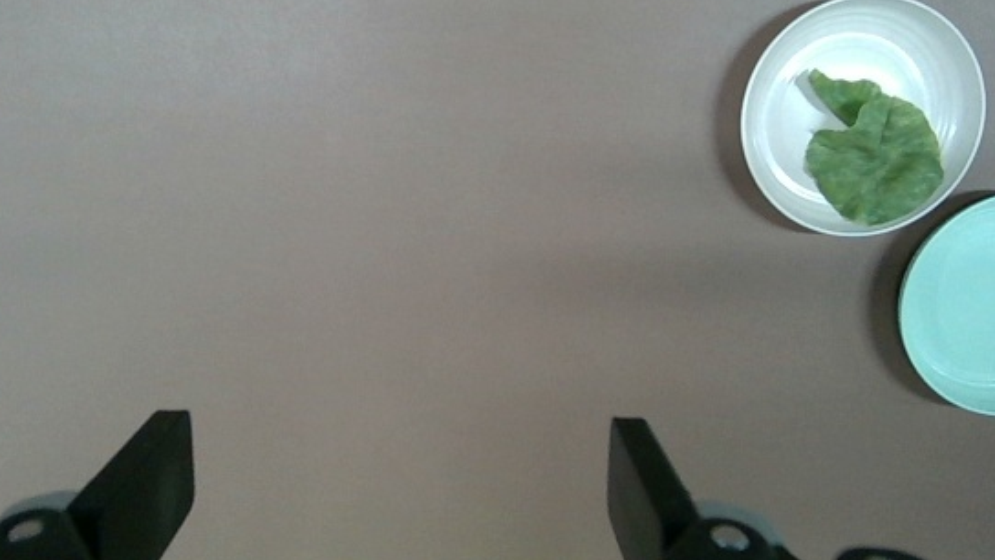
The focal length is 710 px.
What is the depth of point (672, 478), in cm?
12.3
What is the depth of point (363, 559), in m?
0.66
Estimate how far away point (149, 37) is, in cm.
59.4
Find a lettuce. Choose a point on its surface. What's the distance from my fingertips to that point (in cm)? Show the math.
Where the fingertips would meet: at (402, 451), depth ≈ 16.4 cm
Lettuce: at (875, 149), depth ≈ 58.5 cm
Forward = object depth − fingertip depth = 58.5 − 16.4 = 42.1 cm
Right of the fingertips ≈ 36.7 cm
Down from the fingertips ≈ -9.1 cm
Distance = √(forward² + right² + down²) = √(42.1² + 36.7² + (-9.1)²) = 56.6 cm
